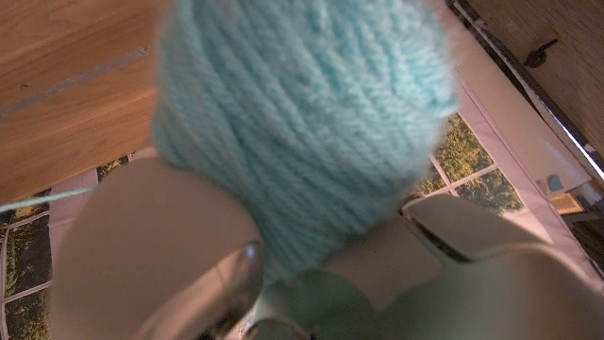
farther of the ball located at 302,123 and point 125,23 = point 125,23
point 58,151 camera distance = 58.1 centimeters
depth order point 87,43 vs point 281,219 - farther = point 87,43
